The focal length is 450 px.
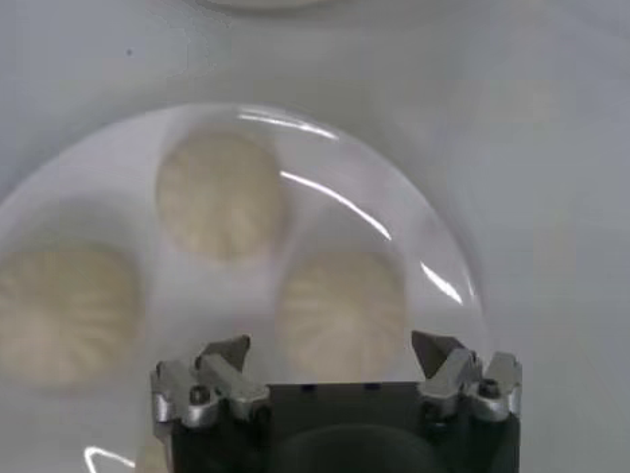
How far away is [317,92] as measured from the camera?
1.081 feet

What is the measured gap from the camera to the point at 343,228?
29.5cm

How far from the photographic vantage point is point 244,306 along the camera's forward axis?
281 millimetres

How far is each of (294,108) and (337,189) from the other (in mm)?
73

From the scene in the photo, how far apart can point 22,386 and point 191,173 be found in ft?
0.515

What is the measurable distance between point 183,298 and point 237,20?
8.36 inches

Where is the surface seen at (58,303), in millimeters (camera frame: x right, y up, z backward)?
(-133, -35, -230)

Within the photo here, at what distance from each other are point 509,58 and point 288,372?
294 millimetres

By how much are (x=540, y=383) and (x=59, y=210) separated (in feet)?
1.061

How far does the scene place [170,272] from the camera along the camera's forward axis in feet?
0.919

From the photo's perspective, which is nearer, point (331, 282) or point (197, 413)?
point (197, 413)

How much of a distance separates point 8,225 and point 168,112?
11.5cm

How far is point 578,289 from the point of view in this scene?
30.6cm

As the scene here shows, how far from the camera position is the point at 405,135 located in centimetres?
32.6

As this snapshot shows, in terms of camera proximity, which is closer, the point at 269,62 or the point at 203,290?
the point at 203,290

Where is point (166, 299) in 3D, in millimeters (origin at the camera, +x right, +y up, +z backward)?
(-93, -40, -277)

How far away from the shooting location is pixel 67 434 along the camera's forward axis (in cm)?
25.1

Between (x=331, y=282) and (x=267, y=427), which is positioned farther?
(x=331, y=282)

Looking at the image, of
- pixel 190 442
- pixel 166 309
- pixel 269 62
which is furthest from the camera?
pixel 269 62

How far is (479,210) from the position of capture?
315 millimetres

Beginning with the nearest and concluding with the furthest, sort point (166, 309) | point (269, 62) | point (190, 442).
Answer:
1. point (190, 442)
2. point (166, 309)
3. point (269, 62)

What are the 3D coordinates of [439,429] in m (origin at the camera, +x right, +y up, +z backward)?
(0.039, -0.060, -0.135)

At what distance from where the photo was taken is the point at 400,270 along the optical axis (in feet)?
0.944
